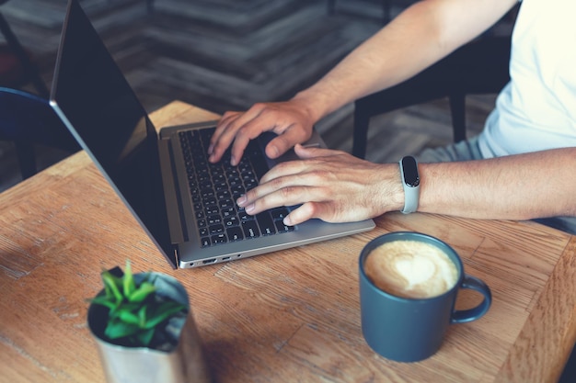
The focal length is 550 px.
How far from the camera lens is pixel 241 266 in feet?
2.35

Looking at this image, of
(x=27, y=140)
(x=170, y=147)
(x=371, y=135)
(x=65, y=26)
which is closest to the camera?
(x=65, y=26)

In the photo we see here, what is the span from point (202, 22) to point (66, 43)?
308cm

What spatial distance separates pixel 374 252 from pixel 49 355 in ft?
1.23

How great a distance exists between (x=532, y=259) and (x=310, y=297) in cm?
30

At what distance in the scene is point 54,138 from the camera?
1.18 meters

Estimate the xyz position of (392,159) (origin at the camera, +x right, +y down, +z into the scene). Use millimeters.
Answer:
(434, -134, 2271)

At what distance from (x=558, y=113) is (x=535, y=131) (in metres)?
0.05

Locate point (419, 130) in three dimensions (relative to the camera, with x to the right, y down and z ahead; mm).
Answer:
(604, -280, 2516)

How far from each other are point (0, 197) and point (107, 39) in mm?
2875

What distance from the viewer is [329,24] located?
3564 millimetres

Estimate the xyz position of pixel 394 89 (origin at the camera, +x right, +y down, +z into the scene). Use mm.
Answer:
(251, -241, 1292)

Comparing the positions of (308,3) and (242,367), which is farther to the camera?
(308,3)

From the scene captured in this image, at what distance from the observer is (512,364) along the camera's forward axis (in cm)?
58

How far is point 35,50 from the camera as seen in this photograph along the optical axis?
10.9 feet

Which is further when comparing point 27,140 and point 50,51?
point 50,51

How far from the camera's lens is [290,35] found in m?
3.42

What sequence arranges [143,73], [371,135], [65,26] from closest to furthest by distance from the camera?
1. [65,26]
2. [371,135]
3. [143,73]

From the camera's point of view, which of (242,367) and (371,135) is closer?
(242,367)

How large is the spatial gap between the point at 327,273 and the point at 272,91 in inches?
86.2

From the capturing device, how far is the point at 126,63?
3.16 meters

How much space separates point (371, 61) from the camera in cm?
116

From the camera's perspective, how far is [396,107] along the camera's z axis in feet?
4.29
